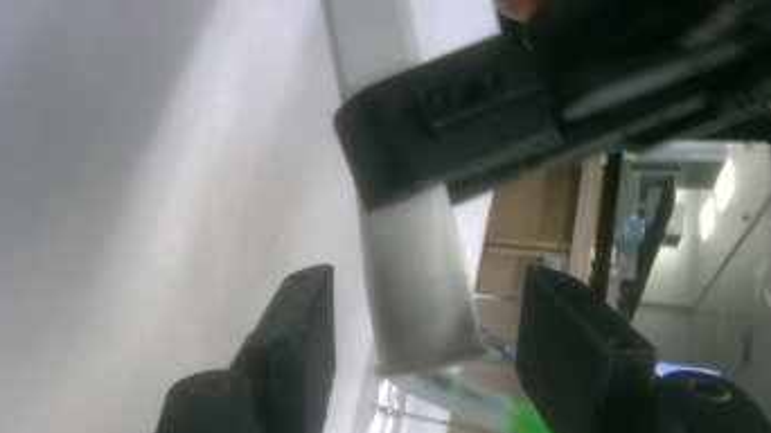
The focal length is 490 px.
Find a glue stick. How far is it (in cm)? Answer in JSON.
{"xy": [470, 400], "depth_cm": 29.3}
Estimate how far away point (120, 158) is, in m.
0.13
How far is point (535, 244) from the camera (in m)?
1.63
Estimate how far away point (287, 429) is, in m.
0.07
